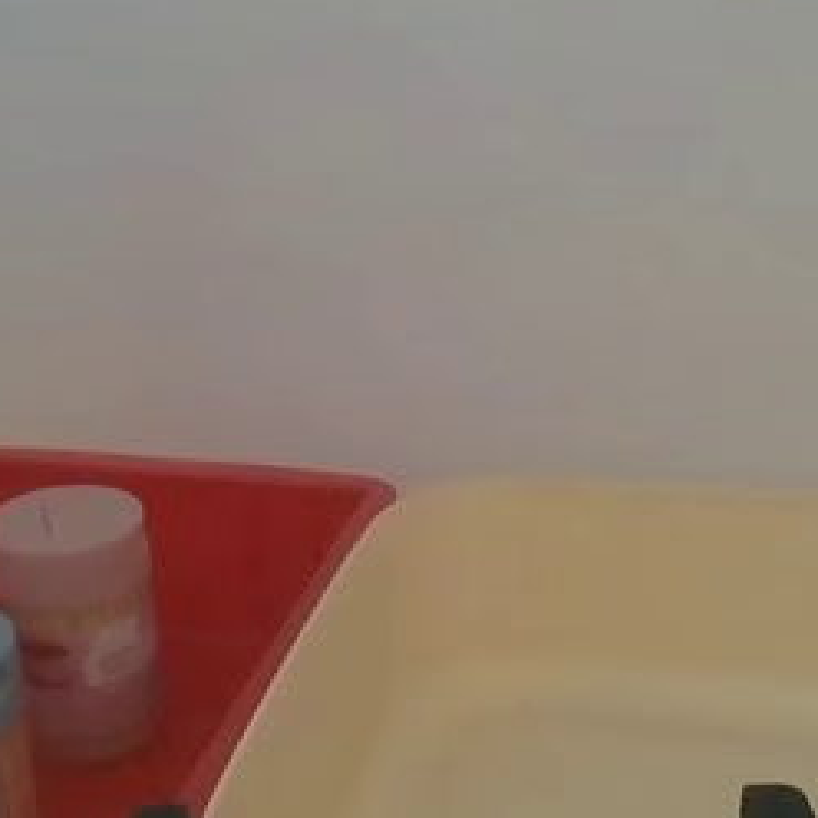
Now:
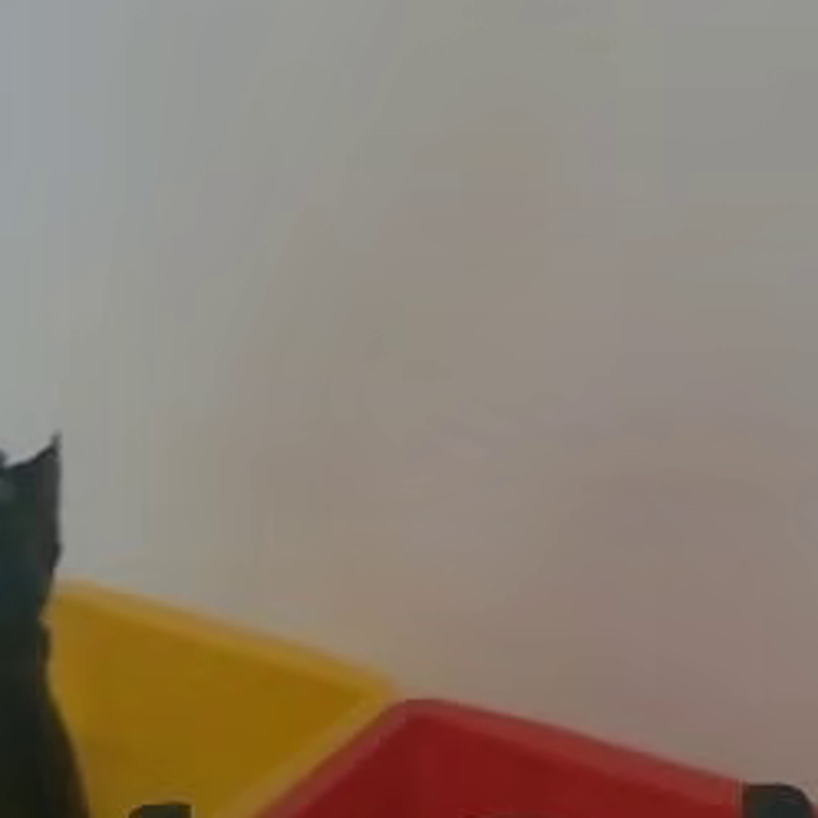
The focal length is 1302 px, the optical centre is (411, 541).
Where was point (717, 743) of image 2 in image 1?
[219, 460]
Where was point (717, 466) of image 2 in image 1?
[195, 222]
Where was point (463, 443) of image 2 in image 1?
out of view
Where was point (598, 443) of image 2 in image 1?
[96, 212]
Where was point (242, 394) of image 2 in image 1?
out of view
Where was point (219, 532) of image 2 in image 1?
out of view
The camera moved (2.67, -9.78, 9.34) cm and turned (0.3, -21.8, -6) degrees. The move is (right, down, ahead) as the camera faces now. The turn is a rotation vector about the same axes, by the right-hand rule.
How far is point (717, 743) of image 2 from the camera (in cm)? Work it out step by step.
Match in image 1: (219, 460)
Lens distortion: small
Without the rotation = (219, 460) rotated by (-0.3, 21.8, 6) degrees = (730, 472)
Disparity in y = 472 − 743 = -271 px
Pixels from centre = 472 − 541 = -69 px
Depth = (focal length × move down − pixels from centre × move ahead) / disparity = (1302 × (-9.78) − (-69) × 9.34) / (-271) = (-12733.56 − (-644.46)) / (-271) = -12089.1 / (-271) = 44.6 cm
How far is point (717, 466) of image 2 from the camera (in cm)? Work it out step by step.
Match in image 1: (195, 222)
Lens distortion: small
Without the rotation = (195, 222) rotated by (-0.3, 21.8, 6) degrees = (731, 230)
Disparity in y = 230 − 466 = -236 px
Pixels from centre = 230 − 541 = -311 px
Depth = (focal length × move down − pixels from centre × move ahead) / disparity = (1302 × (-9.78) − (-311) × 9.34) / (-236) = (-12733.56 − (-2904.74)) / (-236) = -9828.82 / (-236) = 41.6 cm
